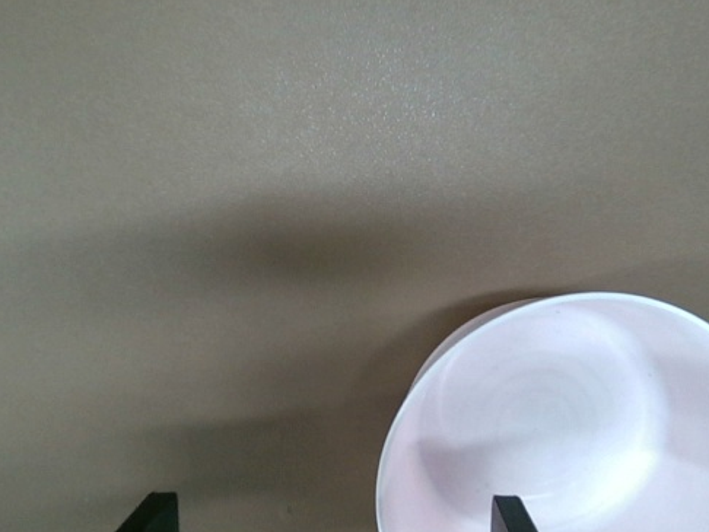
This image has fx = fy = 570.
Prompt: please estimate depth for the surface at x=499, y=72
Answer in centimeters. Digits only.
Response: 18.4

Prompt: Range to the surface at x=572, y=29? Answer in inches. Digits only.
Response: 7.2

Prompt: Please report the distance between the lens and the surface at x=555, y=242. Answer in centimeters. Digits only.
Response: 19.4

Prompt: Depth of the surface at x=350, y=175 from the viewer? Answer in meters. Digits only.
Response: 0.190

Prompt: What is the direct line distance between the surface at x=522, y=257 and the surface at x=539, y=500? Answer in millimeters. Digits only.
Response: 94

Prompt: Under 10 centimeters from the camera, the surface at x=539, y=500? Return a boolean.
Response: False

